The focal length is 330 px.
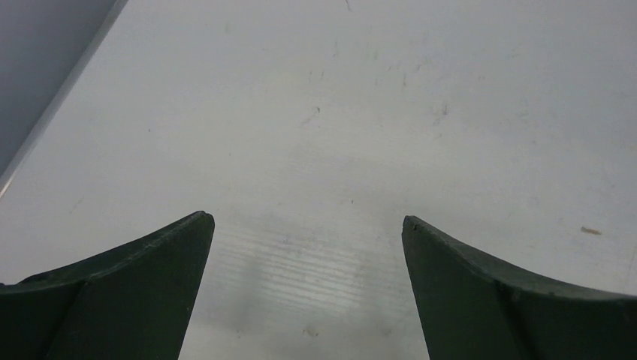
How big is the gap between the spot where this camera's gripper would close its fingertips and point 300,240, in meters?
0.065

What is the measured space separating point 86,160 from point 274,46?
0.556ft

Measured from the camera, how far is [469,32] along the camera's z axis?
0.279 metres

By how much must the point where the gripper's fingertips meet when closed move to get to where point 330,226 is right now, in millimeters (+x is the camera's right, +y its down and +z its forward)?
(15, 11, 66)

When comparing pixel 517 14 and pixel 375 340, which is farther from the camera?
pixel 517 14

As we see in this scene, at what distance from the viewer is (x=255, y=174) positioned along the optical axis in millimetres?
229

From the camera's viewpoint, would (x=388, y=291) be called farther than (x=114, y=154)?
No

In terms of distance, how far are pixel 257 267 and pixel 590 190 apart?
9.25 inches

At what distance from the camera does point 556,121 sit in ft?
0.806

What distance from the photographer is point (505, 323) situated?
68 mm

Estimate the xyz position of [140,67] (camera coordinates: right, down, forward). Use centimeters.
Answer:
(-14.5, -9.6, 26.5)

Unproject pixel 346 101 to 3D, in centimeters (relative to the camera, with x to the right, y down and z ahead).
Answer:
(2.3, -6.4, 25.2)

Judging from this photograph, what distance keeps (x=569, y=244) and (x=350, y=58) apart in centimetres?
20.6

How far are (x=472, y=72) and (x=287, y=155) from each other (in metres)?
0.166

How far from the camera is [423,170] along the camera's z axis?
0.230 m

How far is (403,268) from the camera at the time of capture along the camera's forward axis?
0.205m

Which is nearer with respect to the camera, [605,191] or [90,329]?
[90,329]

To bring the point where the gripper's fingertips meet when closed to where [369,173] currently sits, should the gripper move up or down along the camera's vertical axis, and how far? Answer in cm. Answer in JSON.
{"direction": "up", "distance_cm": 2.4}

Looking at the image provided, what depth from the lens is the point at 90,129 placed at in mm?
243

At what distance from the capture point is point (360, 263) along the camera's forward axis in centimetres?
20.6

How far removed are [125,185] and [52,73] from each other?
0.144m

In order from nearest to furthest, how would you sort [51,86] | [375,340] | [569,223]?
[375,340] → [569,223] → [51,86]

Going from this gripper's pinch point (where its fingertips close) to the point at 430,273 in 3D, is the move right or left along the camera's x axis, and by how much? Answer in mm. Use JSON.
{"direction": "right", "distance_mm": 44}

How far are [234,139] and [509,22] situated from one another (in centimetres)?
25.9

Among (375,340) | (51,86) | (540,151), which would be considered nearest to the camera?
(375,340)

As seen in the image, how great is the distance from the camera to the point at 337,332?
0.626 feet

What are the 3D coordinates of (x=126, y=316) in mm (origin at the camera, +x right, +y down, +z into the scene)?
(-50, 34, 84)
